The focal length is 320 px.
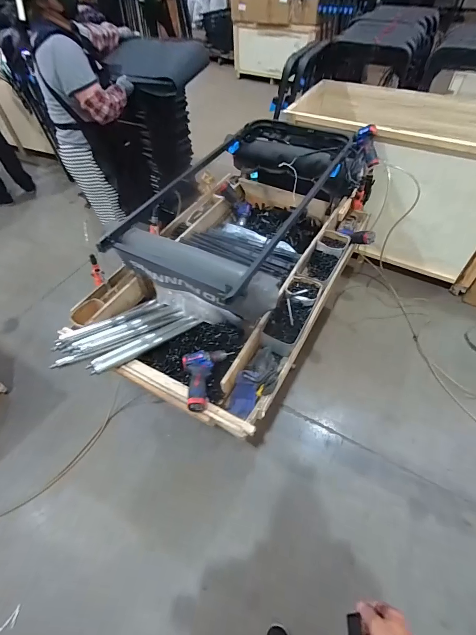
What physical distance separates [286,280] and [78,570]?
1348mm

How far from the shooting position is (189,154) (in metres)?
2.223

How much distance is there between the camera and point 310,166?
1.413 meters

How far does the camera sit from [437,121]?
73.82 inches

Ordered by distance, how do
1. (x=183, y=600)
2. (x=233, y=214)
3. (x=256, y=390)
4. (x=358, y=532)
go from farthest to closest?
(x=233, y=214) > (x=358, y=532) > (x=183, y=600) > (x=256, y=390)

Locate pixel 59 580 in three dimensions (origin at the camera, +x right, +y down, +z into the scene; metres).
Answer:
(-0.662, 0.975, 1.190)

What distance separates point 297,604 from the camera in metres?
1.118

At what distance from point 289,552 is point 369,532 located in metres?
0.330

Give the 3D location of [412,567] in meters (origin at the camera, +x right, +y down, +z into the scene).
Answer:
(0.654, 0.937, 1.204)

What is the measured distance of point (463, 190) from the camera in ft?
5.273

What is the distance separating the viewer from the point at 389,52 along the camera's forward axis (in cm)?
181.7

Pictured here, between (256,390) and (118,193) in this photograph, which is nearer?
(256,390)

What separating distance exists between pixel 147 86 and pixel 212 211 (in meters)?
0.695

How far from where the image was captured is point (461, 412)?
1.414 meters

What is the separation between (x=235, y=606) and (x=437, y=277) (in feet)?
6.378

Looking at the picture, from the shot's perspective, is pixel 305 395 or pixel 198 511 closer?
pixel 198 511

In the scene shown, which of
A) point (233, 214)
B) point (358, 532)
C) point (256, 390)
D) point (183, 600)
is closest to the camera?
point (256, 390)

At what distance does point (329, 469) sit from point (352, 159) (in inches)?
51.85

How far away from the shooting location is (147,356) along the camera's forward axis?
109.9 cm

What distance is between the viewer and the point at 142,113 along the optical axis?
1.852 metres

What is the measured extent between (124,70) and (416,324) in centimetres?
211.9

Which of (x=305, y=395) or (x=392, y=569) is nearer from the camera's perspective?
(x=392, y=569)

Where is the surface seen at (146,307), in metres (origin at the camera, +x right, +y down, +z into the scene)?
(-0.353, -0.037, 1.235)
